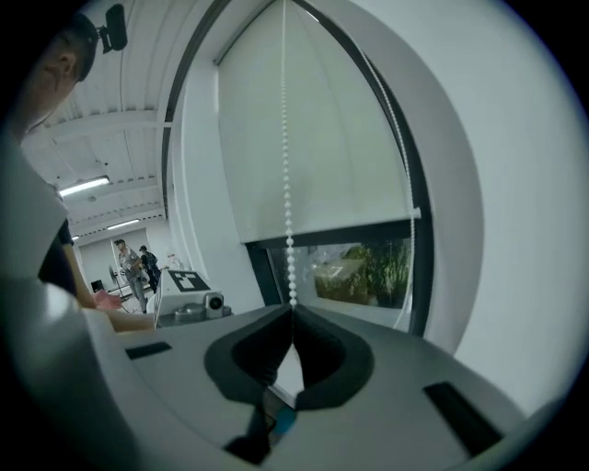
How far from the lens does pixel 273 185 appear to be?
0.51 metres

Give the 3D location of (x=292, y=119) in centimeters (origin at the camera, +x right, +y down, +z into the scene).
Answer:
(-1.1, -39.9, 38.8)

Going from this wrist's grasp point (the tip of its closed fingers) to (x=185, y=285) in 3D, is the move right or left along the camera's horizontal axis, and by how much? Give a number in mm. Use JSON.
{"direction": "left", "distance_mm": 139}

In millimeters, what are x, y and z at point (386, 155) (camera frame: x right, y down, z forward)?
(219, -195, 268)

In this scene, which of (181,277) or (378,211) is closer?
(181,277)

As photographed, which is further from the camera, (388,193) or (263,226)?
(263,226)

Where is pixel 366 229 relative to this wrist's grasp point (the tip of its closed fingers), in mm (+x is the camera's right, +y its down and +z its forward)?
(208, -72, 259)

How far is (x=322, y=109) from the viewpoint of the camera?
323 millimetres

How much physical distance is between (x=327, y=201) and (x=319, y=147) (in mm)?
166

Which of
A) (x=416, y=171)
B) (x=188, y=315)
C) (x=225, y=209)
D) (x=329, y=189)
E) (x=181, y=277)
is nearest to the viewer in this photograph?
(x=188, y=315)

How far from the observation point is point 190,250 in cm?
118.7

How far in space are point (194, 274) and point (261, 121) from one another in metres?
0.60

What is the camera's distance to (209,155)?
23.92 inches

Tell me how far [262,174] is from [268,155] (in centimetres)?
7.7

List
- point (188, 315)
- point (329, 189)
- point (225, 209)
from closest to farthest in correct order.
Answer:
point (188, 315)
point (329, 189)
point (225, 209)

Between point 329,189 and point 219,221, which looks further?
point 219,221

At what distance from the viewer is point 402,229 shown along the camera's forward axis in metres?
0.30

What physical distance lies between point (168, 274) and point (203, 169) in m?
0.66

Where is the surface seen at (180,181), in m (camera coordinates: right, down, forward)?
(-1.212, -0.579, 1.161)

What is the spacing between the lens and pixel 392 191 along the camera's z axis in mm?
287

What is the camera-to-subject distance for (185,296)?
13.3 cm

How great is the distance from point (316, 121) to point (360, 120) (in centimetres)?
13.4

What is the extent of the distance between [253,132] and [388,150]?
0.53 m

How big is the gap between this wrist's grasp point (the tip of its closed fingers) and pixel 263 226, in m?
0.51

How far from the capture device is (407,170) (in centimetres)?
23.0

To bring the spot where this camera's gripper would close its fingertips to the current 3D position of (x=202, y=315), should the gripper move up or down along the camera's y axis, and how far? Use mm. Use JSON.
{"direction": "down", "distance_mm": 47}

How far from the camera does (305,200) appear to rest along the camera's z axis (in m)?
0.44
